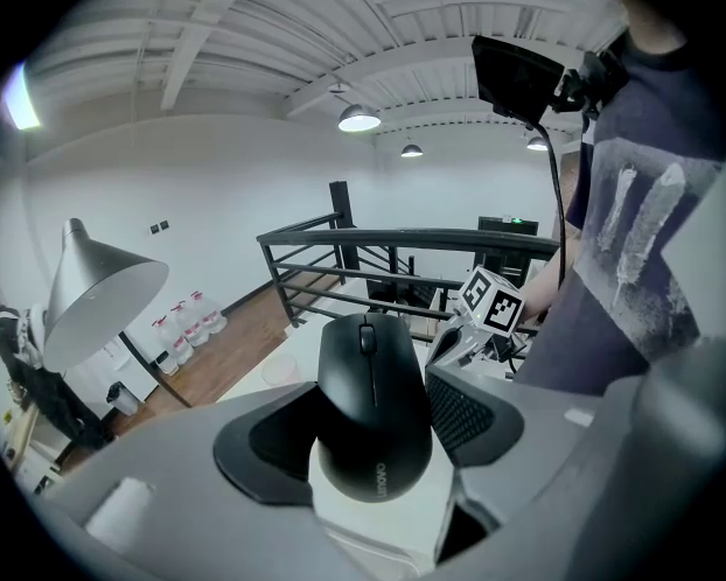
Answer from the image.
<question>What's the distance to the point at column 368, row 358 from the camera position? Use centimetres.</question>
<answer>That's 9.9 cm.</answer>
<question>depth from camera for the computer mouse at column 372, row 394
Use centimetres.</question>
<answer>I'd say 8.9 cm.</answer>
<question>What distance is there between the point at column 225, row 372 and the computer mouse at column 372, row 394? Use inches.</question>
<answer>About 77.2 in.</answer>
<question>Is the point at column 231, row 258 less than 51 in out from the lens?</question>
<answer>No</answer>
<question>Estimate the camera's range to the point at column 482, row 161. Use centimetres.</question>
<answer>It's 366.8 cm away.</answer>
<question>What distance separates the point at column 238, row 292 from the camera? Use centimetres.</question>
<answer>Its depth is about 226.7 cm.</answer>
